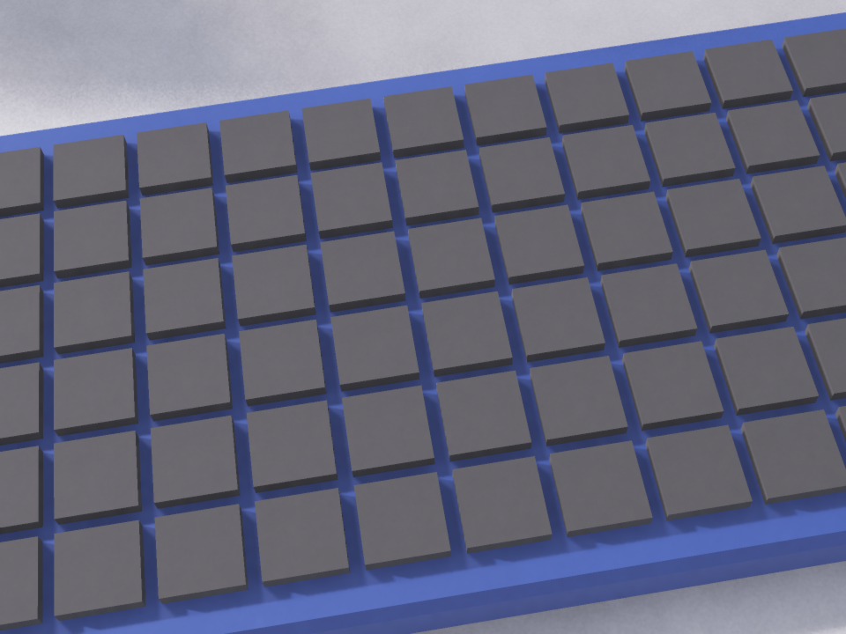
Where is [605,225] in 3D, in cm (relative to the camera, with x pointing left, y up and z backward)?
(-3.9, 1.9, -26.4)

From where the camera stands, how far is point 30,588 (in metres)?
0.227

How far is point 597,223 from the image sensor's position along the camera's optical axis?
264mm

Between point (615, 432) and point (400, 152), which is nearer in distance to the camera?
point (615, 432)

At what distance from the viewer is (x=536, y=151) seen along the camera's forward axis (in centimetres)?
27.5

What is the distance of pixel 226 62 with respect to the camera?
31.5 centimetres

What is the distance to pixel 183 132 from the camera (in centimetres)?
28.2

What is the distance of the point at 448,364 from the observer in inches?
9.76

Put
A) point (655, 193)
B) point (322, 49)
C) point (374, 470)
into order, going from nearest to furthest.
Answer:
1. point (374, 470)
2. point (655, 193)
3. point (322, 49)

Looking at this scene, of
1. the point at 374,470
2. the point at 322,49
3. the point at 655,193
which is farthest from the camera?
the point at 322,49

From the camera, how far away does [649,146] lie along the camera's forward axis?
0.277 metres

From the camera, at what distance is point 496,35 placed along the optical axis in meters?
0.316

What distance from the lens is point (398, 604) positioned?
226mm

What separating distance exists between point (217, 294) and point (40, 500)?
0.054 m

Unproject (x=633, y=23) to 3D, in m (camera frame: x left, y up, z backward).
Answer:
(-0.054, 0.075, -0.317)

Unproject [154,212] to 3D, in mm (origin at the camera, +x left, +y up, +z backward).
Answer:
(59, 23, -270)

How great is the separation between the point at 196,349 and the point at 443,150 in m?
0.073

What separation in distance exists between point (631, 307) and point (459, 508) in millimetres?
56

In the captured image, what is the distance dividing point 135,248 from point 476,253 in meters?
0.074

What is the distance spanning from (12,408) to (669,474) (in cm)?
13.0

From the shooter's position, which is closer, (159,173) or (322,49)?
(159,173)

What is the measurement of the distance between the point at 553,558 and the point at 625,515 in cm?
1.6
